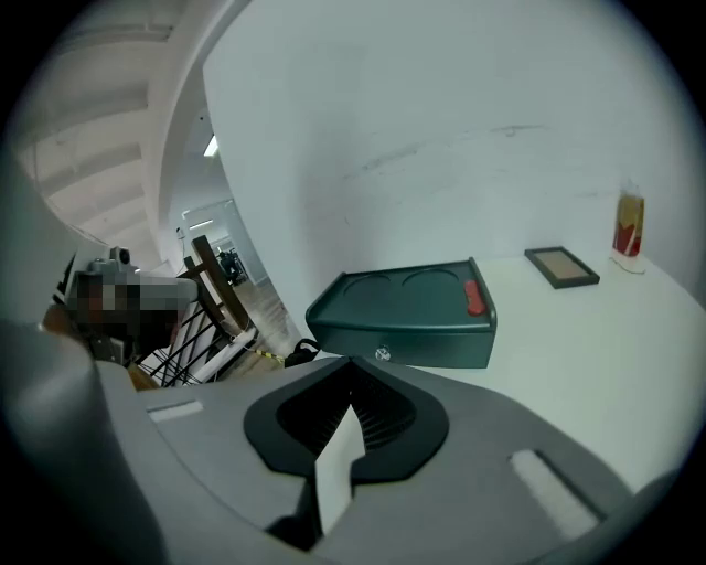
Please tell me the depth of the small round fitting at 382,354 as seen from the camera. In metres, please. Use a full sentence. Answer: The small round fitting at 382,354 appears at a camera distance of 0.207 m.
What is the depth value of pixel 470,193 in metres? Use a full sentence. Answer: In camera coordinates, pixel 470,193 has a depth of 0.299 m.
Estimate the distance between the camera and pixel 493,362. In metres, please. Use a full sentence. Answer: The photo places pixel 493,362 at a depth of 0.153 m.
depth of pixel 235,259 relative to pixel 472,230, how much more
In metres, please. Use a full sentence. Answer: The distance from the camera to pixel 235,259 exceeds that to pixel 472,230 by 4.596 m.
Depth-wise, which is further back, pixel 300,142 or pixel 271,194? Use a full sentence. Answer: Seen from the camera, of pixel 300,142 and pixel 271,194 the further one is pixel 271,194.
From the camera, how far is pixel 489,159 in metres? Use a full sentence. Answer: The depth at pixel 489,159 is 0.244 m.
